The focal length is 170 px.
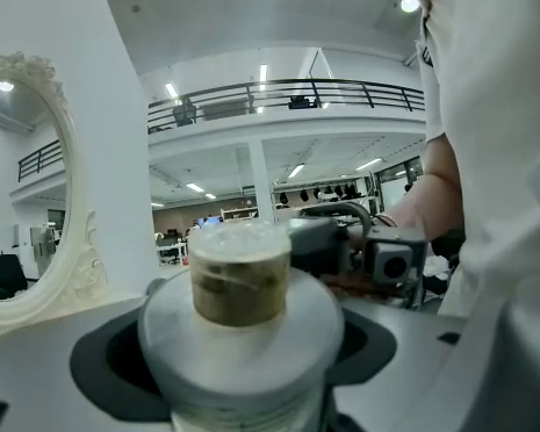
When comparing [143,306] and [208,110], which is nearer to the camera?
[143,306]

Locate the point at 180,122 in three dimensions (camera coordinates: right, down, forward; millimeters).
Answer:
(-1645, -1798, 2769)

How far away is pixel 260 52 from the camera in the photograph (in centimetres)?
329.3

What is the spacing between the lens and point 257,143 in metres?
2.680

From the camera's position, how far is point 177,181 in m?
3.932

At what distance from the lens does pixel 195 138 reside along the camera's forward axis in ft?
8.618

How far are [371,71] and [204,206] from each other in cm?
589.1

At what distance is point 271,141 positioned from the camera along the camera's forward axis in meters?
2.914

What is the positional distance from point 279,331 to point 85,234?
24.88 inches

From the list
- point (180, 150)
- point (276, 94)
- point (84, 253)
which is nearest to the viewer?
point (84, 253)

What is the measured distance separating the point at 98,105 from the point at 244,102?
10.233 feet

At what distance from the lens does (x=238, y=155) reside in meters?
3.278

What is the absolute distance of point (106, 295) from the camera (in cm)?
40.1

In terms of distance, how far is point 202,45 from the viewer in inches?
107.65

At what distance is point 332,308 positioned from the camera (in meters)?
0.080

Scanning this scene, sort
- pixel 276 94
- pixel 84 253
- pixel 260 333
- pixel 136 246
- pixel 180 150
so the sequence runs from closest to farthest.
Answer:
1. pixel 260 333
2. pixel 84 253
3. pixel 136 246
4. pixel 180 150
5. pixel 276 94

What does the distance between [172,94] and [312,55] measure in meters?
3.778

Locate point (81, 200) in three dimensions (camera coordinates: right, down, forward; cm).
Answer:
(-57.2, -4.2, 34.9)

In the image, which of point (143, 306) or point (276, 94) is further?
point (276, 94)

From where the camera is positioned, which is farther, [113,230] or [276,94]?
[276,94]

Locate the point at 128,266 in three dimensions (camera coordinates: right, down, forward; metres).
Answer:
(-0.584, 0.226, 0.575)

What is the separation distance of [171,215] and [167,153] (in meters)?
2.898

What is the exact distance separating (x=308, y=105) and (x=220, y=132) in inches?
76.19
